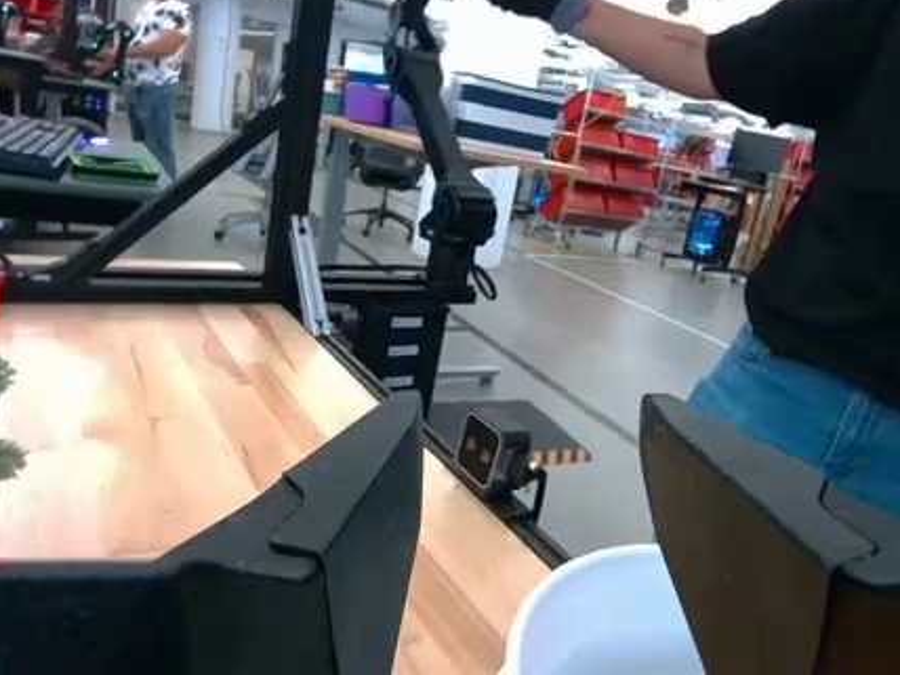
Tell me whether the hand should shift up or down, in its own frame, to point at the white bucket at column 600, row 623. The gripper should go down.
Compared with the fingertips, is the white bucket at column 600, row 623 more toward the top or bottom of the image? The white bucket at column 600, row 623 is closer to the bottom edge than the fingertips.
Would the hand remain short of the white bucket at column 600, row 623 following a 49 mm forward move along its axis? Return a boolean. true
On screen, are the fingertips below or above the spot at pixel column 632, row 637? In the picture, the fingertips are above the spot at pixel column 632, row 637.
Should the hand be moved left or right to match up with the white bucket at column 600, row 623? For the white bucket at column 600, row 623, it's right.
